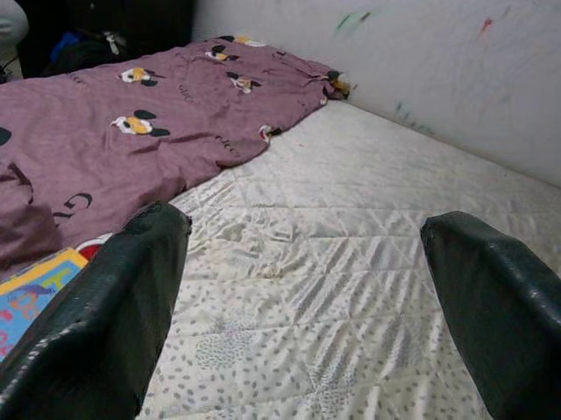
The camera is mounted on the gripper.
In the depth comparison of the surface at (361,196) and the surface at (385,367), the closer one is the surface at (385,367).
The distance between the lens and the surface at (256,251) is 625 mm.
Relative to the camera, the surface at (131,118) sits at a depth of 874 mm.
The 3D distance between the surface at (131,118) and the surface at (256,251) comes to 501 mm.
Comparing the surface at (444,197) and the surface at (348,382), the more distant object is the surface at (444,197).
